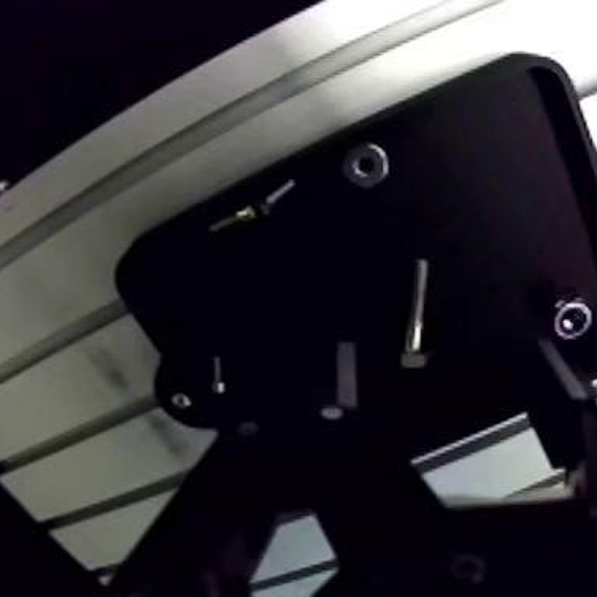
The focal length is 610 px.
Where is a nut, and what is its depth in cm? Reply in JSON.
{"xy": [367, 164], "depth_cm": 23.5}
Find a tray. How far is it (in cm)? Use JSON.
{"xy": [494, 173], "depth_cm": 23.7}
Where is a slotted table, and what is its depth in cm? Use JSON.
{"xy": [34, 350], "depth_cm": 28.6}
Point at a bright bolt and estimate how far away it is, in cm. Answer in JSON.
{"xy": [415, 310], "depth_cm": 25.4}
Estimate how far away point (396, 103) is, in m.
0.227
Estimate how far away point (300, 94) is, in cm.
22.8
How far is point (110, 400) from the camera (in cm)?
29.0
